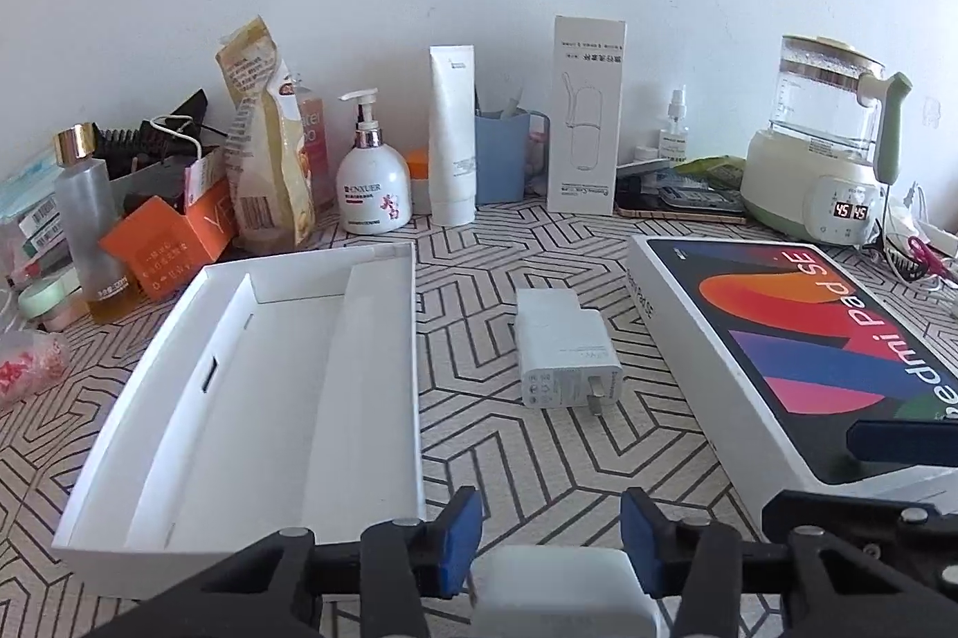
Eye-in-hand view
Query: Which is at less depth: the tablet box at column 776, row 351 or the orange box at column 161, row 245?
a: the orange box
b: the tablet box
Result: b: the tablet box
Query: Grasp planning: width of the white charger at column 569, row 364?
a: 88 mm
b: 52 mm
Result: b: 52 mm
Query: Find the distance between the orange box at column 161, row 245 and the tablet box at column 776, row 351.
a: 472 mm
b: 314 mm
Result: a: 472 mm
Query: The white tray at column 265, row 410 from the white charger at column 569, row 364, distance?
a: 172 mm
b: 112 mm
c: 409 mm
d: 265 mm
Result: a: 172 mm
